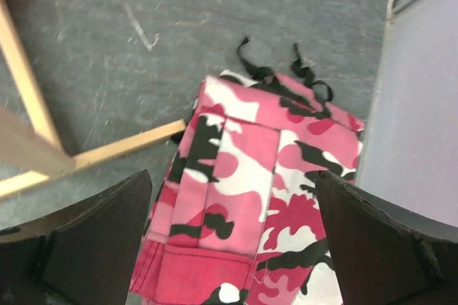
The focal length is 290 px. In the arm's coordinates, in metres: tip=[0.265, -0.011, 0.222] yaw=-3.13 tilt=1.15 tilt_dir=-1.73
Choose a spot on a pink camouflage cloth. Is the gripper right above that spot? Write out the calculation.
Pink camouflage cloth: pixel (234, 251)
Going straight down, the gripper lands at: (177, 195)
Error right in the image ≈ 0.063 m
Error up in the image ≈ -0.058 m
Image right, in the arm's axes = (cos(yaw), sin(yaw)) = (cos(-3.13), sin(-3.13)) = (-1.000, -0.012)
Image up, in the arm's axes = (-sin(yaw), cos(yaw)) = (0.012, -1.000)
Move = error right × image right + error up × image up = 0.063 × (-1.000, -0.012) + (-0.058) × (0.012, -1.000) = (-0.064, 0.057) m
Target = tip + move = (0.265, -0.011) + (-0.064, 0.057) = (0.201, 0.046) m
Distance to move = √((-0.064)² + 0.057²) = 0.086 m
Lined up (within 0.02 m)? 0.086 ≥ 0.02, so no
